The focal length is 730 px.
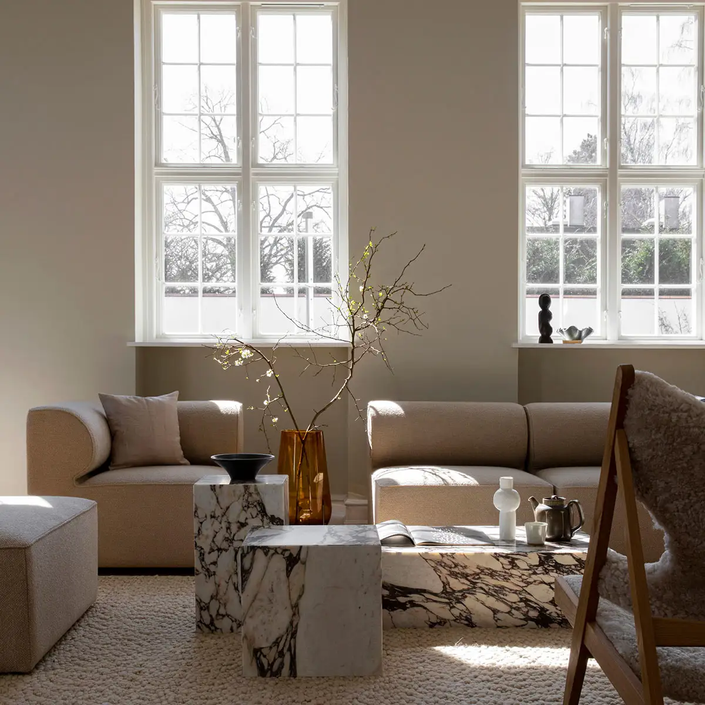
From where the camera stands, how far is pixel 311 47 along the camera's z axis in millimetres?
5023

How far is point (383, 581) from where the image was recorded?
279 cm

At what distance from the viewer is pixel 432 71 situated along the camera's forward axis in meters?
4.72

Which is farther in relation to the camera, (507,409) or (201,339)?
(201,339)

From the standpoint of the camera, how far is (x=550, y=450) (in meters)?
4.08

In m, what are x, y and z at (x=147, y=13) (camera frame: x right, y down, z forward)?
(-1.39, -2.30, 4.93)

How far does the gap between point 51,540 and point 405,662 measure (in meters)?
1.30

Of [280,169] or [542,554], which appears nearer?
[542,554]

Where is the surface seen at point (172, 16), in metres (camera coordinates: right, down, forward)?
(-1.24, -2.31, 4.99)

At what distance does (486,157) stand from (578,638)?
3.57 meters

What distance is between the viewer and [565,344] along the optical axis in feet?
15.5

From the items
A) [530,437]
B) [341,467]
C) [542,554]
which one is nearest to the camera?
[542,554]

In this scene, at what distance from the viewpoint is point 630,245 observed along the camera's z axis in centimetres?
504

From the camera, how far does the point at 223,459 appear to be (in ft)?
9.23

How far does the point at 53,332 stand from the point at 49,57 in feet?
5.92

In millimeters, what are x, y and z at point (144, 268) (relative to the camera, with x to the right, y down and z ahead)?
(-1417, -571, 4949)

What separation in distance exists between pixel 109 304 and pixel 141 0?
2.08 meters

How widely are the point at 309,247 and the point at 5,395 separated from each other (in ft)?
7.32

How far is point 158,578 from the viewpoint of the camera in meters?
3.51

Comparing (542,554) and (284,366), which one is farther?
(284,366)

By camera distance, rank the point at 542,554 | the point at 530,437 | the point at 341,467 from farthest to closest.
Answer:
the point at 341,467
the point at 530,437
the point at 542,554

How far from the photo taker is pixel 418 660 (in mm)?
2494

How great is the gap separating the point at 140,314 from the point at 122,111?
1.33 meters
